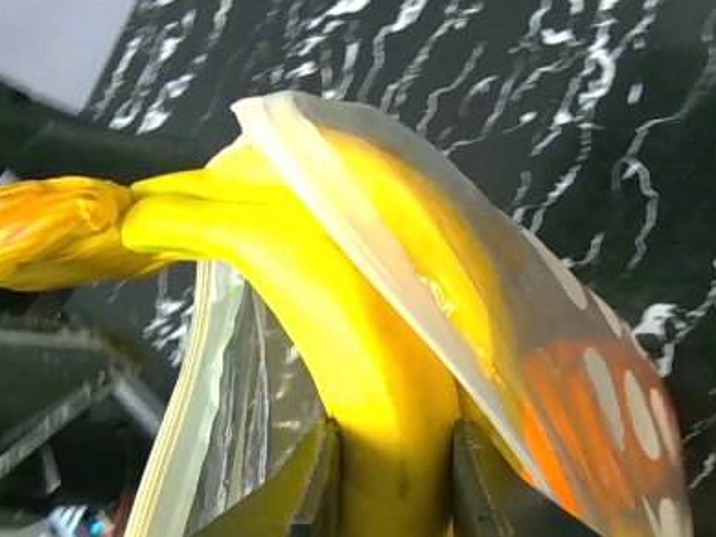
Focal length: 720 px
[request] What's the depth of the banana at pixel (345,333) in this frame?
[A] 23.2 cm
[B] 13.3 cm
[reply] [B] 13.3 cm
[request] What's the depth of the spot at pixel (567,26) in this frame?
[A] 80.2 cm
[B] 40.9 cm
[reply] [B] 40.9 cm
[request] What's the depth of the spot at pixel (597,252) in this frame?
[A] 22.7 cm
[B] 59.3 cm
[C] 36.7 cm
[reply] [C] 36.7 cm
